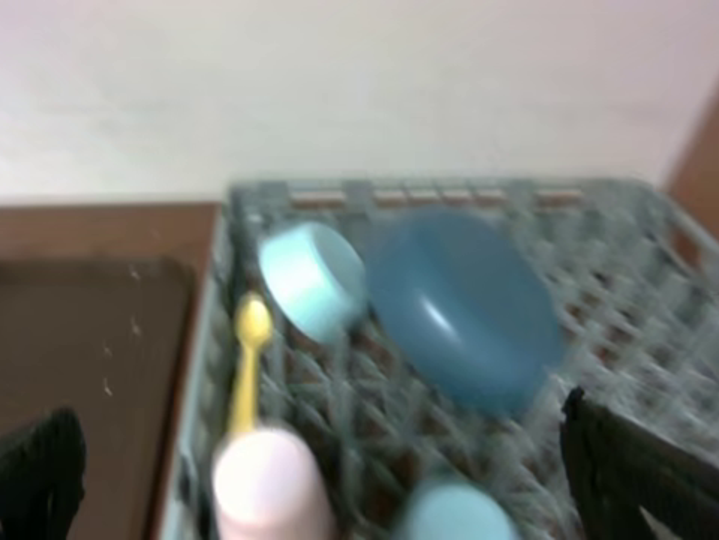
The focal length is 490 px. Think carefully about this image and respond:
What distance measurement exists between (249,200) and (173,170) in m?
0.17

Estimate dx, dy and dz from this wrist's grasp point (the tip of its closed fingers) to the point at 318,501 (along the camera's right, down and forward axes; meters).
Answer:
(-0.014, 0.097, 0.180)

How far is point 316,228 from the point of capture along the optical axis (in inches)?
17.68

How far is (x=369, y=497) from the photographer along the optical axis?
0.38m

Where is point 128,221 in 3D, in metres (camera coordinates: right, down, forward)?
(-0.309, -0.065, 0.621)

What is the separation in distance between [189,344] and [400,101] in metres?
0.39

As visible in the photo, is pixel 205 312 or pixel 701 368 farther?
pixel 701 368

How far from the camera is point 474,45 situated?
586 mm

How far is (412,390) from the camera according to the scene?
44.7 cm

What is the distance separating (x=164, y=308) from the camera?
51.0cm

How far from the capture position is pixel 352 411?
42.6cm

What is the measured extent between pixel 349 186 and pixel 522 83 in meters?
0.27

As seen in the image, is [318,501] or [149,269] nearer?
[318,501]

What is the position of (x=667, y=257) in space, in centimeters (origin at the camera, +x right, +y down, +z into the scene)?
(32.7, -1.4, 55.0)

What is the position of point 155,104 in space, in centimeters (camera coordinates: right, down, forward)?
(-25.2, -20.4, 57.5)

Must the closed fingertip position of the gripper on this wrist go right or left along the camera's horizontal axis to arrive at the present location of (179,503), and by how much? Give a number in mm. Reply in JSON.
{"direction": "left", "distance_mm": 95}

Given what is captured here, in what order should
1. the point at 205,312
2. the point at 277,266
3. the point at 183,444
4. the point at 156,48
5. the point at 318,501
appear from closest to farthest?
the point at 318,501
the point at 183,444
the point at 205,312
the point at 277,266
the point at 156,48

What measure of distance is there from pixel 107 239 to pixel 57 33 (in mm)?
241

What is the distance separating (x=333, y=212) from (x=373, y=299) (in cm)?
21.5

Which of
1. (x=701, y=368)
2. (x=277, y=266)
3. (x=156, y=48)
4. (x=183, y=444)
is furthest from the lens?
(x=156, y=48)

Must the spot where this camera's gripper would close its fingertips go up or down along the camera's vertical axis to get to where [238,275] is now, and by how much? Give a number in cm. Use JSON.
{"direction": "up", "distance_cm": 2.9}

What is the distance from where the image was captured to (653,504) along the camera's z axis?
7.6 cm

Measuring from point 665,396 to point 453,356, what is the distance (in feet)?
0.77

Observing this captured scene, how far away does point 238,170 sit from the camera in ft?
2.13

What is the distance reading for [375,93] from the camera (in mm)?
607

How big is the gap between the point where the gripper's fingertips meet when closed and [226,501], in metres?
0.19

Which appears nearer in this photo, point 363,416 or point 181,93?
point 363,416
